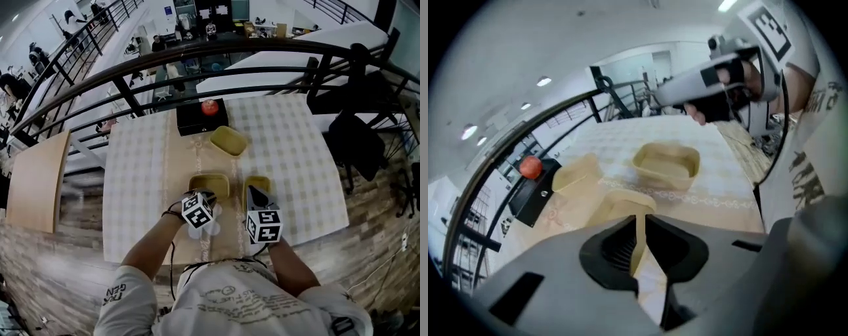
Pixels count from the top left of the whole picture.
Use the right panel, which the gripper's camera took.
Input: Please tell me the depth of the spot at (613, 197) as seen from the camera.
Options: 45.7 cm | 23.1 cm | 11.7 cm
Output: 23.1 cm
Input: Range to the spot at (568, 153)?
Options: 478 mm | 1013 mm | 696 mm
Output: 478 mm
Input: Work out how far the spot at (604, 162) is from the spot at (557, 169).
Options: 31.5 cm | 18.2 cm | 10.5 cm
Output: 18.2 cm
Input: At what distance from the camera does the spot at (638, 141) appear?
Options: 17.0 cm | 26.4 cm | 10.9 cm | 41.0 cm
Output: 41.0 cm
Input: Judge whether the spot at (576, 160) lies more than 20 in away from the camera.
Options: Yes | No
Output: No
